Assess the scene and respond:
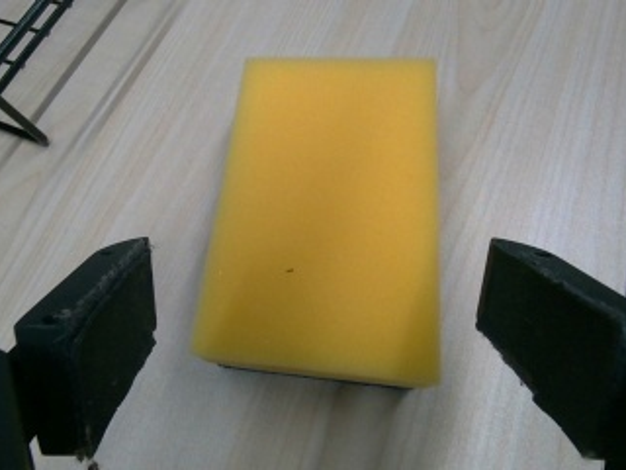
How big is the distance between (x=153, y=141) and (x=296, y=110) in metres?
0.077

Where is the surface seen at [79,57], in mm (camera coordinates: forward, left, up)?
(209, 121, 92)

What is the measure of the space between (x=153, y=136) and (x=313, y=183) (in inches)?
3.69

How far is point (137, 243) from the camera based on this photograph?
0.088 metres

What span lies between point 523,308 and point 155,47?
0.204 metres

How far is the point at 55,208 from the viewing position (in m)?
0.177

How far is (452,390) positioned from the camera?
0.471 feet

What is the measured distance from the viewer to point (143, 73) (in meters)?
0.203

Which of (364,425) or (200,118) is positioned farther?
(200,118)

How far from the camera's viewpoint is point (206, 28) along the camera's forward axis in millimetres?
212

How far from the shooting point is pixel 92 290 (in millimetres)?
70

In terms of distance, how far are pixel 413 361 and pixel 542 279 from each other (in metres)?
0.045

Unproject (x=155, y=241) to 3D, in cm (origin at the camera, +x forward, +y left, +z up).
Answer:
(16.8, 6.4, -0.3)

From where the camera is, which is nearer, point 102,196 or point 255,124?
point 255,124

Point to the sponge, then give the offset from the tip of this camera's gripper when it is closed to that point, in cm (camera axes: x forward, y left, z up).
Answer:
(327, 210), offset (1.9, -0.4, 1.5)

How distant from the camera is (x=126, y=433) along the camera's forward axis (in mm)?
142

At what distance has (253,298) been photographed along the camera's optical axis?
123 millimetres

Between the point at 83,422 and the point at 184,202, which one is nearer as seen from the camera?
the point at 83,422
